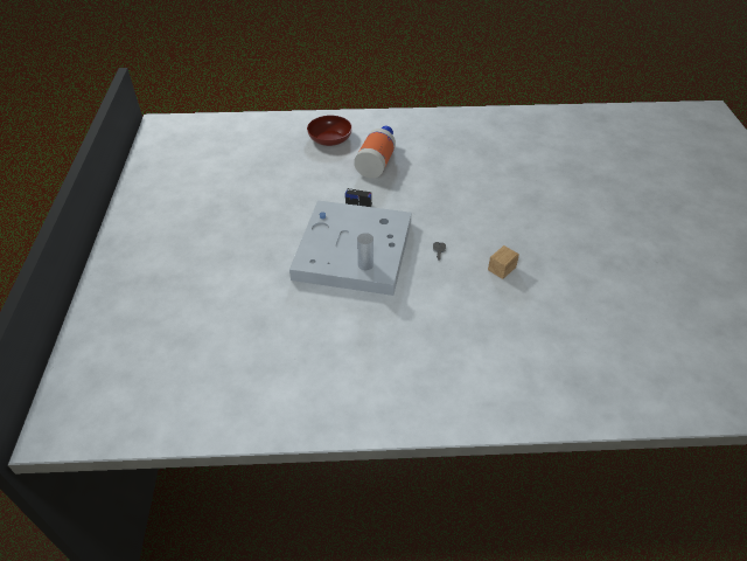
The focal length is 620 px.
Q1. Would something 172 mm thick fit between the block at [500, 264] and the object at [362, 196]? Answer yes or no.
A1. Yes.

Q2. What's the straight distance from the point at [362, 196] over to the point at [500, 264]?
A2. 315 mm.

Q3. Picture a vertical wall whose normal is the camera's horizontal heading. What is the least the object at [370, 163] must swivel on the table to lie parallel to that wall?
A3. 72 degrees.

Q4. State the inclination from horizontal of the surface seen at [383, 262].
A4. 0 degrees.

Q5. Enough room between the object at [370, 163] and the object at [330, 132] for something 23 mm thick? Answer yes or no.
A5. Yes.

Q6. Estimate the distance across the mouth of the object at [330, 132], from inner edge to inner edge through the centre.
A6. 100 mm.

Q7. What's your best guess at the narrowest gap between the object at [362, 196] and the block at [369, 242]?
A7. 24 mm.

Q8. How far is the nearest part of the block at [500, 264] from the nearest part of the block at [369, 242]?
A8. 159 mm.

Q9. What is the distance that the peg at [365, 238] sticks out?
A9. 64 mm.

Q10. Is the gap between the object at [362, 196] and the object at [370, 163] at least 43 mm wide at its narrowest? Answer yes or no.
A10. Yes.

